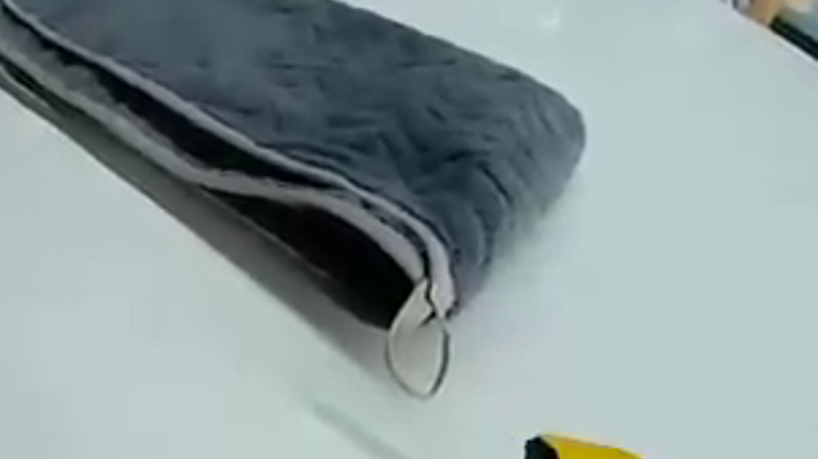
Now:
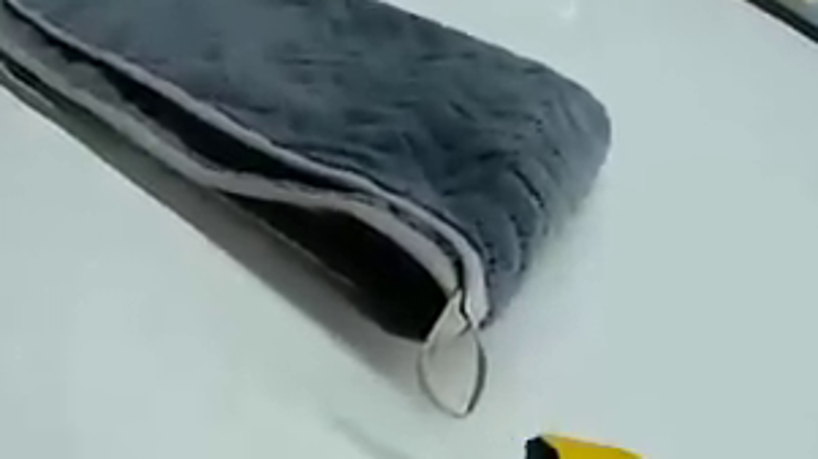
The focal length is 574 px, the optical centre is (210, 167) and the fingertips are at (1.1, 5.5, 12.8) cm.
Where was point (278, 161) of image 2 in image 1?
[260, 160]
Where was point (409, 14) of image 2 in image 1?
[392, 22]
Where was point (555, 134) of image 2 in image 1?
[528, 136]
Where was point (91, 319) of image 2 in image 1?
[83, 307]
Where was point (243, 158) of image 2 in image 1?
[227, 157]
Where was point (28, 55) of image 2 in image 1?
[26, 58]
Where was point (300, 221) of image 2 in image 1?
[280, 217]
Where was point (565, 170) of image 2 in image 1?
[536, 171]
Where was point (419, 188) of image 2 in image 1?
[392, 186]
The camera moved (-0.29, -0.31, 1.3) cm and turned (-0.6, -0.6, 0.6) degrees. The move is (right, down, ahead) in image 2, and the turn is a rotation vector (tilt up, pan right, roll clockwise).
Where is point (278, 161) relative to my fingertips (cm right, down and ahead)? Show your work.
In image 1: (260, 160)
Lens distortion: small
With the camera's turn undone = (260, 160) rotated by (0.6, 0.6, -0.6) degrees = (266, 153)
Shift in x = 266 − 278 = -12 px
Pixels from centre = 266 − 210 = 56 px
Depth = (focal length × move right − pixels from centre × move ahead) / shift = (574 × (-0.29) − 56 × 1.3) / (-12) = (-166.46 − 72.8) / (-12) = -239.26 / (-12) = 19.9 cm
Right of the camera = (x − centre x) × depth / focal length = (278 − 210) × 19.9 / 574 = 2.4 cm
Down from the camera = (y − centre y) × depth / focal length = (161 − 167) × 19.9 / 574 = -0.2 cm
Offset = (right, down, depth) − fingertips = (2.4, -0.2, 19.9) − (1.1, 5.5, 12.8) = (1.3, -5.7, 7.1) cm
Between the fingers? no
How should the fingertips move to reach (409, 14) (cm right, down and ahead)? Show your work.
In image 1: (392, 22)
Lens distortion: too large to triangulate
Depth ≈ 29.0 cm
Right of the camera ≈ 10.7 cm
Down from the camera ≈ -8.3 cm
Offset = (right, down, depth) − fingertips = (10.7, -8.3, 29.0) − (1.1, 5.5, 12.8) = (9.6, -13.8, 16.2) cm
Between the fingers? no
